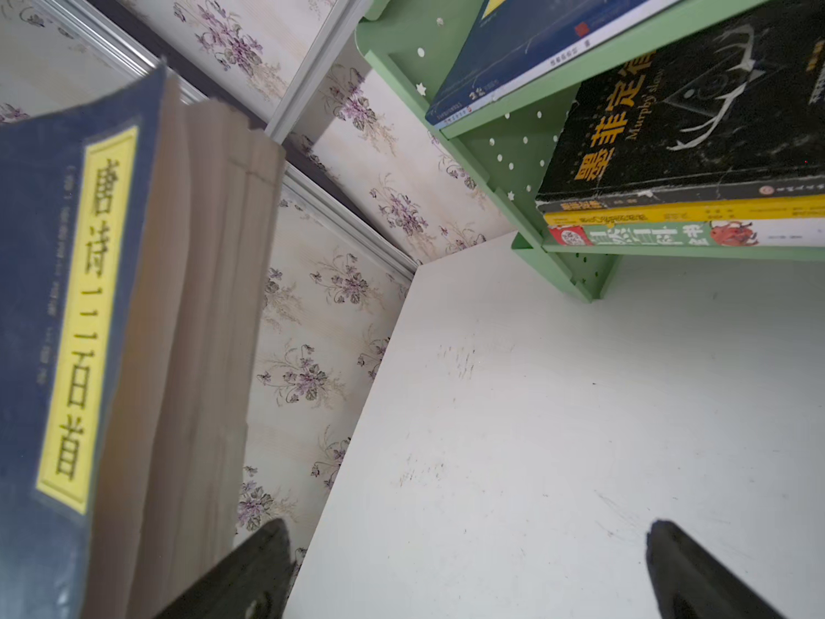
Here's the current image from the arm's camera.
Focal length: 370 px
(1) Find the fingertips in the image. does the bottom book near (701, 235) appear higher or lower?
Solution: higher
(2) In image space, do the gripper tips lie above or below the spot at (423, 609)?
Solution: above
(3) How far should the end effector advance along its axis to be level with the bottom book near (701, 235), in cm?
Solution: 17.7
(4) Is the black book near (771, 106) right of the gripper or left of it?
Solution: right
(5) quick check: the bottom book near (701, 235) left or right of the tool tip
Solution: right
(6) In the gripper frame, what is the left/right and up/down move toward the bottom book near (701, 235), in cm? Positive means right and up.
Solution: [15.7, 2.9]
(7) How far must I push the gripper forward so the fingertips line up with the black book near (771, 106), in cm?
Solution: 16.6
